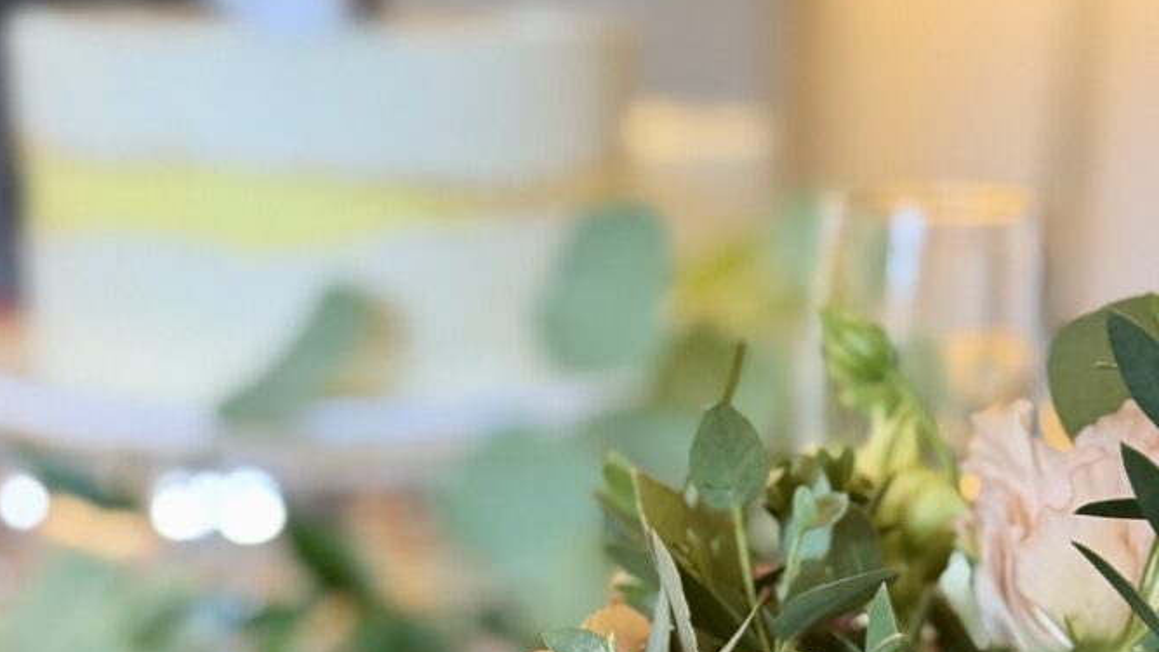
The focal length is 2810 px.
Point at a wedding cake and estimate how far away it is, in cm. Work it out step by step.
Location: (299, 190)
Edge pixels: (23, 216), (615, 164)
Span in the image = sqrt((615 - 23)^2 + (216 - 164)^2) = 594 px
Real span: about 17.6 cm
Depth = focal length * real span / span in the image = 2810 * 17.6 / 594 = 83.3 cm
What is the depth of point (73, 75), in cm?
83.3
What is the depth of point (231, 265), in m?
0.838
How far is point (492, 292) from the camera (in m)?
0.844
